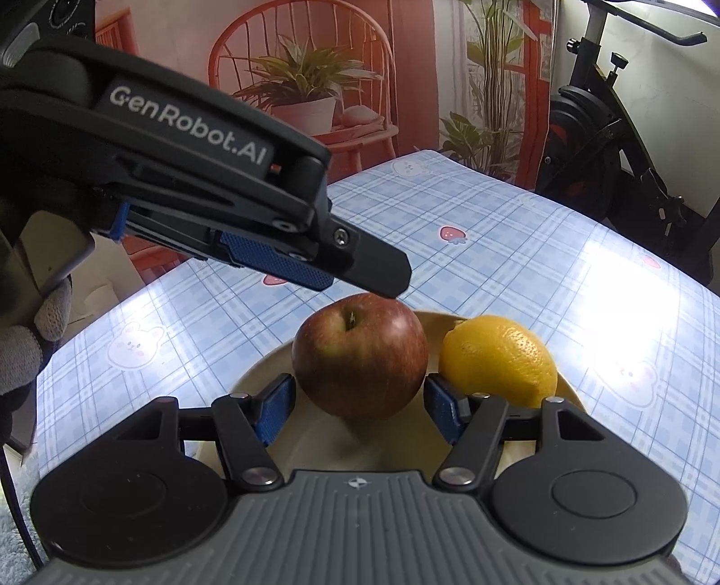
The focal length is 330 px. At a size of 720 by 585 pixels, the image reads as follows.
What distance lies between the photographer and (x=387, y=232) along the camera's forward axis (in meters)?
0.311

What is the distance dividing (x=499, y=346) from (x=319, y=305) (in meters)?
0.149

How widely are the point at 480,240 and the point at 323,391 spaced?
0.759ft

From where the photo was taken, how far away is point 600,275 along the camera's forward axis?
0.787 ft

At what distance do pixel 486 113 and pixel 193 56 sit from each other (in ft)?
2.371

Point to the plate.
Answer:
(266, 374)

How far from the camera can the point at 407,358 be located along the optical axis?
11.3cm

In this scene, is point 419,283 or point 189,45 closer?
point 419,283

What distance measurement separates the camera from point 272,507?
1.90 inches

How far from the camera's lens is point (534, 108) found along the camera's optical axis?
2.501ft

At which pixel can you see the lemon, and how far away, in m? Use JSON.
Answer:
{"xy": [497, 360], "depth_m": 0.126}

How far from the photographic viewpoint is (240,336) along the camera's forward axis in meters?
0.235

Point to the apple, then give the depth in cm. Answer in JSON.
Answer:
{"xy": [360, 360], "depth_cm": 11.0}

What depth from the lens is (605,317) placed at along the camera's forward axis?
0.208 m

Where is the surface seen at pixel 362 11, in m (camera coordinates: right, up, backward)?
(0.020, 0.598, -0.523)

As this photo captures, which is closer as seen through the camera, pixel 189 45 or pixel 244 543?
pixel 244 543

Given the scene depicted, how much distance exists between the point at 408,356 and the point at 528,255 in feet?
0.701

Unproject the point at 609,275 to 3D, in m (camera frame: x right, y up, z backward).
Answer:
(0.230, 0.018, -0.238)

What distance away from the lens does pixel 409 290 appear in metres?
0.252

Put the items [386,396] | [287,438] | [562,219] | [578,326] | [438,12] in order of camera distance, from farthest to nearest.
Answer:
[438,12] > [562,219] > [578,326] > [287,438] > [386,396]
